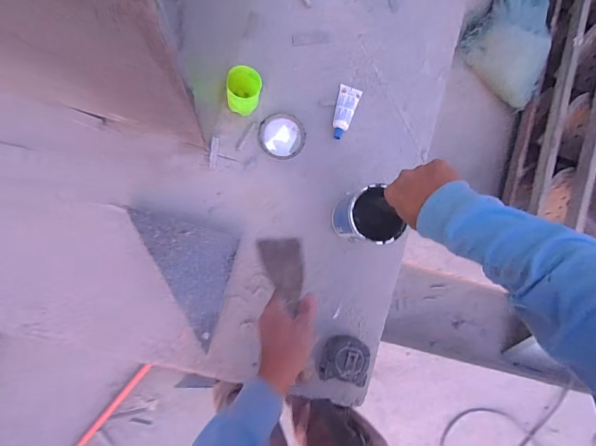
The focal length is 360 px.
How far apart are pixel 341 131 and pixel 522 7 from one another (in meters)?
1.443

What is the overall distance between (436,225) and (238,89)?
1.346ft

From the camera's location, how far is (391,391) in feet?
4.280

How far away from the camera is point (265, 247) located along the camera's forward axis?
0.485 m

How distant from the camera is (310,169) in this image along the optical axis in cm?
70.5

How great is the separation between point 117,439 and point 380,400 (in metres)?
0.883

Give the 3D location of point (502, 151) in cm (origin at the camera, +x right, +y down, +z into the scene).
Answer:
(92.4, -32.1, 164.3)

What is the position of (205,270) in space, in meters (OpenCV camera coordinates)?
(-0.165, 0.084, 0.652)

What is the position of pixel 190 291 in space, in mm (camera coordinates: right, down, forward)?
(-190, 121, 642)

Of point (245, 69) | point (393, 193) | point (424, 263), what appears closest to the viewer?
point (393, 193)

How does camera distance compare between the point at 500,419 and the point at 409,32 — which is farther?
the point at 500,419

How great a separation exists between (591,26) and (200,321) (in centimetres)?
181.7

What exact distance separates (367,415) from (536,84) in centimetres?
153.0

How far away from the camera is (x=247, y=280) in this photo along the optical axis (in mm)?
668

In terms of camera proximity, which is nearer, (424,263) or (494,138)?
(424,263)

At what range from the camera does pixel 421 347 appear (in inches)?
61.29

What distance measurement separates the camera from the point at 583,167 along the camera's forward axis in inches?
50.59

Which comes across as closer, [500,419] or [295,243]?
[295,243]

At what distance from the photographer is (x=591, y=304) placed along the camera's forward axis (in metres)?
0.278

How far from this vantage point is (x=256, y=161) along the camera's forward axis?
27.23 inches

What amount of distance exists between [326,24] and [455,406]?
1.340m

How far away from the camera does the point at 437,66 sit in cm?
76.6

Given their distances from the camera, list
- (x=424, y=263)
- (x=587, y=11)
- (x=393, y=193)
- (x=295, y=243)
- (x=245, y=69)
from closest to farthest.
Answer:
(x=393, y=193), (x=295, y=243), (x=245, y=69), (x=424, y=263), (x=587, y=11)
